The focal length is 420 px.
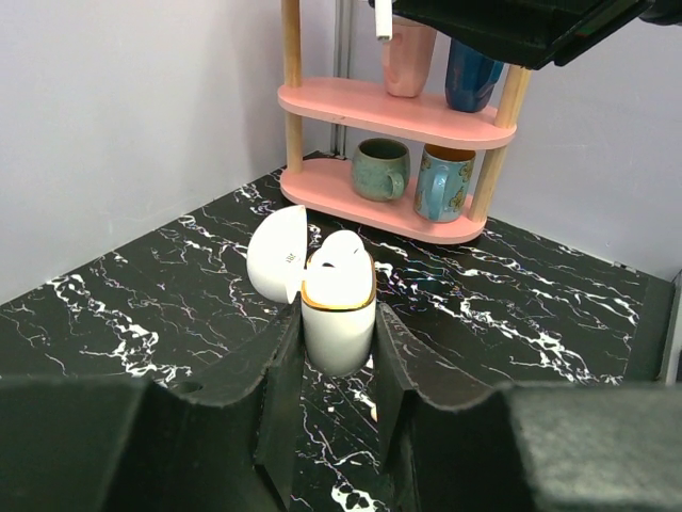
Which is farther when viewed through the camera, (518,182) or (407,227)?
(518,182)

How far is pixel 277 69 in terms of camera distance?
78.3cm

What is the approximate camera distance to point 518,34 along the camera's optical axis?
0.556 feet

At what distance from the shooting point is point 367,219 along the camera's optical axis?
720 mm

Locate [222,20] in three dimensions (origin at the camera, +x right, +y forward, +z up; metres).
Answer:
(-0.189, 0.647, 0.376)

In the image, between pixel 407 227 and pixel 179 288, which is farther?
pixel 407 227

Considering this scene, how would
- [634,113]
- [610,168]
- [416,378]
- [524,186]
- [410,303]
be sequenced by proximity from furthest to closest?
[524,186] > [610,168] > [634,113] > [410,303] > [416,378]

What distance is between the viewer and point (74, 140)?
0.548m

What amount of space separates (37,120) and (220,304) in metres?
0.319

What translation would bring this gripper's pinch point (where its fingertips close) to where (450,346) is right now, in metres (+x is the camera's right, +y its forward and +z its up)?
(0.142, 0.393, -0.093)

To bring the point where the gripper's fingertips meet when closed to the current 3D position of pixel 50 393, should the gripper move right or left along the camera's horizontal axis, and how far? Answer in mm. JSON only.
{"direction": "left", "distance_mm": 22}

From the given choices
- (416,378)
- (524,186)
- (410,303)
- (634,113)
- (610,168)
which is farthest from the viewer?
(524,186)

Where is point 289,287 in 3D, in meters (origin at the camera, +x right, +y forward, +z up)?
(-0.016, 0.127, -0.008)

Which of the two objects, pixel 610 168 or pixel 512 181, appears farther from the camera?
pixel 512 181

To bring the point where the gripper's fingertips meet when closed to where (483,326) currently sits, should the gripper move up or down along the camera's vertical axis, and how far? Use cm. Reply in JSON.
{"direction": "down", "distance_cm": 7.3}

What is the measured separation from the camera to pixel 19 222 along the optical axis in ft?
1.759

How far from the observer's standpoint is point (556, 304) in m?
0.611

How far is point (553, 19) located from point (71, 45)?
1.830ft

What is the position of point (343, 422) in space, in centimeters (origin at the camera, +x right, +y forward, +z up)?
(0.1, 45.1, -17.7)

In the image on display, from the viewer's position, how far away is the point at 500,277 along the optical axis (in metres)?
0.653

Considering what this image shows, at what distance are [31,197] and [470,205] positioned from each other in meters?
0.672

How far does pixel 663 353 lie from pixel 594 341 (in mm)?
90

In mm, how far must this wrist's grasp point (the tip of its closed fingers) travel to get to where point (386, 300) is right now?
459

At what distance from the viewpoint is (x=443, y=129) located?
60.3 cm

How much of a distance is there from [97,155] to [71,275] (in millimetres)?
183

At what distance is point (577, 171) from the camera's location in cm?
72.4

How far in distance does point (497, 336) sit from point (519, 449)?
568 millimetres
